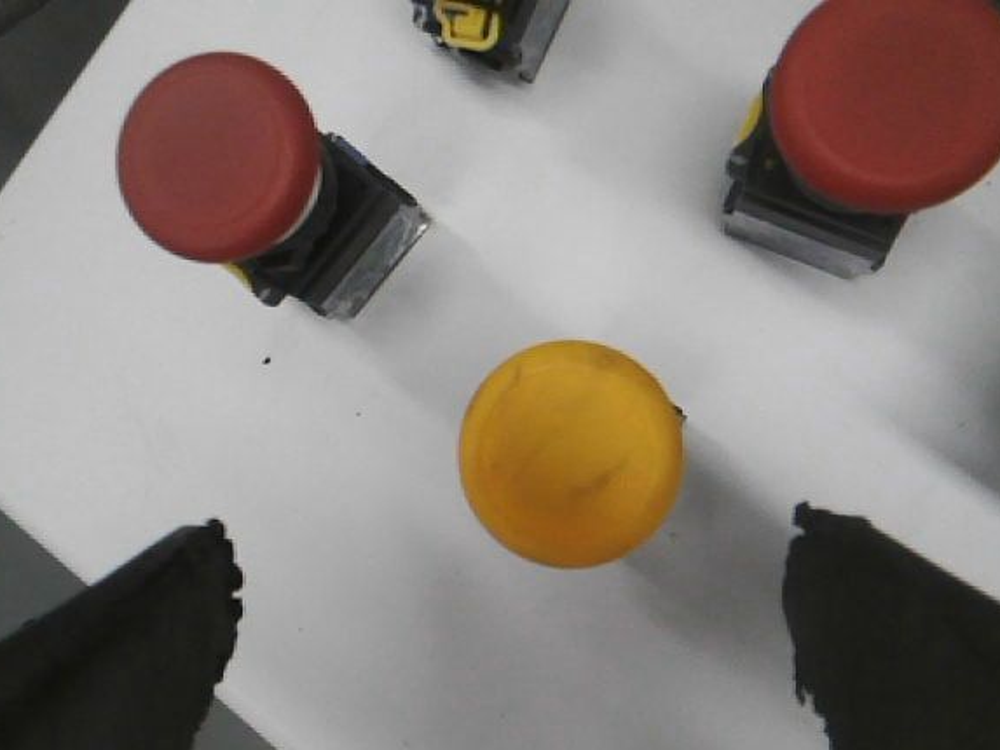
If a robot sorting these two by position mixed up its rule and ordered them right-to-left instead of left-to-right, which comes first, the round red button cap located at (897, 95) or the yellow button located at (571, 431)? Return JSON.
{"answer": "the round red button cap"}
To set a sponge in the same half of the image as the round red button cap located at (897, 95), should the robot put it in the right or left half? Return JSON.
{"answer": "right"}
